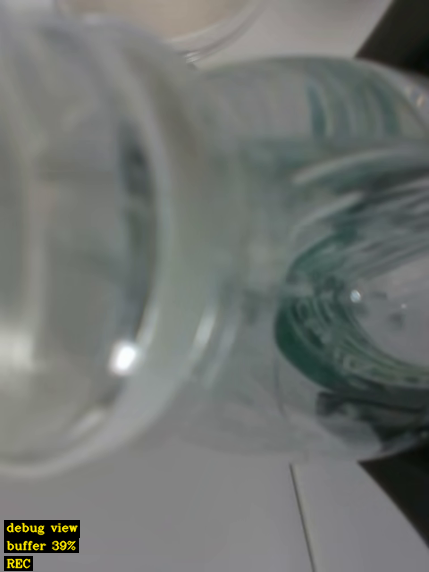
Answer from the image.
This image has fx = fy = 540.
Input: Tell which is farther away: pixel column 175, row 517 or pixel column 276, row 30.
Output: Pixel column 276, row 30.
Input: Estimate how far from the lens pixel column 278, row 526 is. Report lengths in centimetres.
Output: 27.5 centimetres.
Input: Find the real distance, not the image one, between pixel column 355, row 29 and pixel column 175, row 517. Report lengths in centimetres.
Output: 28.6 centimetres.
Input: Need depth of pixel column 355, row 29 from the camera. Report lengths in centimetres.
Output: 32.2 centimetres.
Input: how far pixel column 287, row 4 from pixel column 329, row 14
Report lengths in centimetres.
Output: 2.9 centimetres.
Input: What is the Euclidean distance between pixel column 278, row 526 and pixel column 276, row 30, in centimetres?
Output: 26.7 centimetres.
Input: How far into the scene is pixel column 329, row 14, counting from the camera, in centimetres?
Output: 30.4 centimetres.
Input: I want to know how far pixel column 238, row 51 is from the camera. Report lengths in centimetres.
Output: 32.1 centimetres.
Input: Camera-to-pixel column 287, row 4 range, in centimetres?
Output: 28.9 centimetres.
